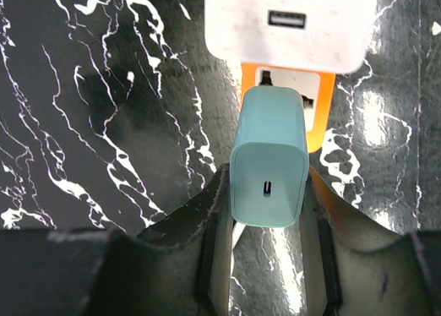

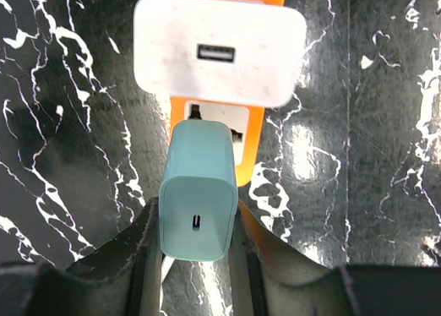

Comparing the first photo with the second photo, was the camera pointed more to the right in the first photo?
no

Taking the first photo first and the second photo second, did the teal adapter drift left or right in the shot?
left

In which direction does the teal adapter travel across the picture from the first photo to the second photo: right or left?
left

